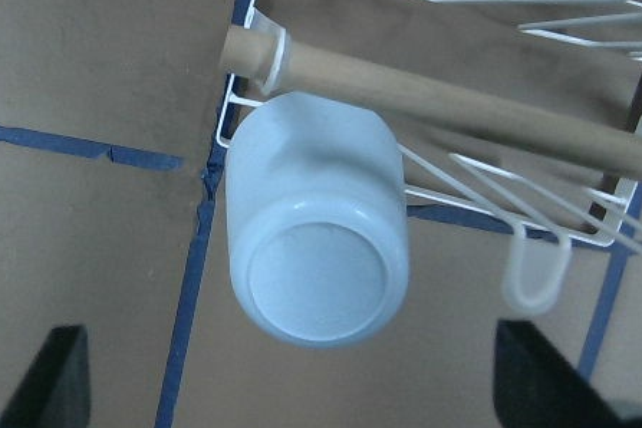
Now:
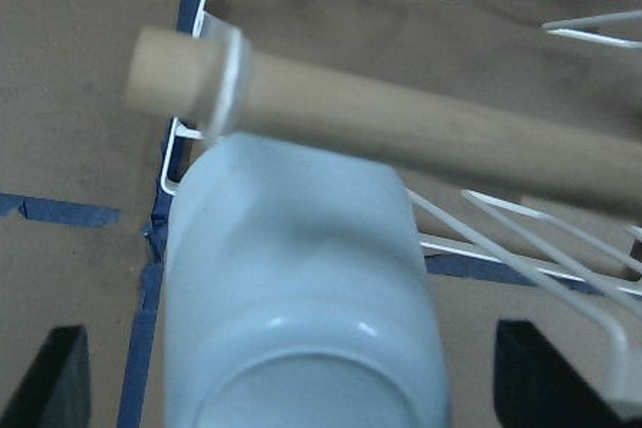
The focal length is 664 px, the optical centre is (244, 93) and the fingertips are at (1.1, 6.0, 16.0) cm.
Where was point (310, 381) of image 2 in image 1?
[320, 240]
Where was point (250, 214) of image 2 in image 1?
[285, 146]
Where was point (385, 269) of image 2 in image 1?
[372, 181]
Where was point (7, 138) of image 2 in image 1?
[100, 99]
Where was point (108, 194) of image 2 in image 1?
[174, 146]
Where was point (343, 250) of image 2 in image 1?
[345, 168]
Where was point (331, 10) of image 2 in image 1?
[351, 9]
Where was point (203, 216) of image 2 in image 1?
[253, 149]
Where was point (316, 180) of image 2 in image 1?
[330, 127]
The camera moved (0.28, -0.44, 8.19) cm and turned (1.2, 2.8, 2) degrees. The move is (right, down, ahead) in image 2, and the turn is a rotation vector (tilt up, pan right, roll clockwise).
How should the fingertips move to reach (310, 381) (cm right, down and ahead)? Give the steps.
Match in image 1: (320, 240)
Lens distortion: small
With the camera's turn undone = (320, 240) rotated by (-1.2, -2.8, -2) degrees = (293, 252)
Disparity in y = 252 − 381 = -129 px
Pixels from centre = 252 − 93 = 159 px
Depth = (focal length × move down − pixels from centre × move ahead) / disparity = (664 × (-0.44) − 159 × 8.19) / (-129) = (-292.16 − 1302.21) / (-129) = -1594.37 / (-129) = 12.4 cm
Right of the camera = (x − centre x) × depth / focal length = (310 − 244) × 12.4 / 664 = 1.2 cm
Down from the camera = (y − centre y) × depth / focal length = (381 − 93) × 12.4 / 664 = 5.4 cm
Offset = (right, down, depth) − fingertips = (1.2, 5.4, 12.4) − (1.1, 6.0, 16.0) = (0.1, -0.6, -3.6) cm
Between the fingers? maybe
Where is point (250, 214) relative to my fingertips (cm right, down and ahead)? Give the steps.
Match in image 1: (285, 146)
Lens distortion: small
With the camera's turn undone = (285, 146) rotated by (-1.2, -2.8, -2) degrees = (255, 159)
Disparity in y = 159 − 214 = -55 px
Pixels from centre = 159 − 93 = 66 px
Depth = (focal length × move down − pixels from centre × move ahead) / disparity = (664 × (-0.44) − 66 × 8.19) / (-55) = (-292.16 − 540.54) / (-55) = -832.7 / (-55) = 15.1 cm
Right of the camera = (x − centre x) × depth / focal length = (250 − 244) × 15.1 / 664 = 0.1 cm
Down from the camera = (y − centre y) × depth / focal length = (214 − 93) × 15.1 / 664 = 2.8 cm
Offset = (right, down, depth) − fingertips = (0.1, 2.8, 15.1) − (1.1, 6.0, 16.0) = (-1.0, -3.2, -0.9) cm
Between the fingers? no
